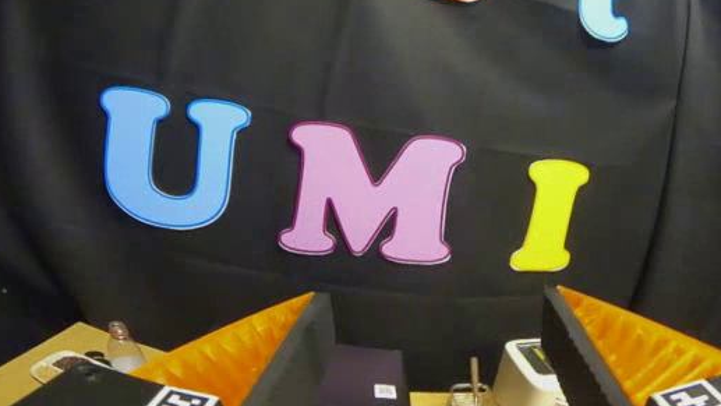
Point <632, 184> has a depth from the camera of 97.4 cm.
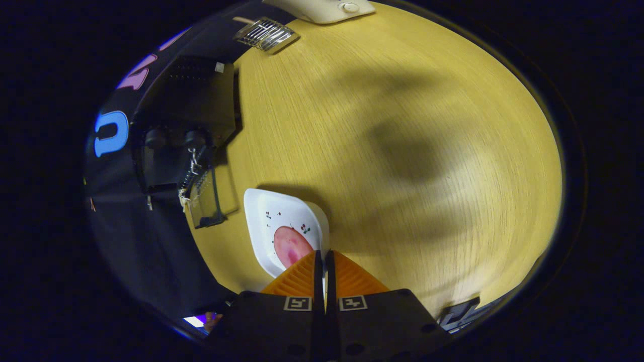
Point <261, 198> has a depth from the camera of 22.4 cm.
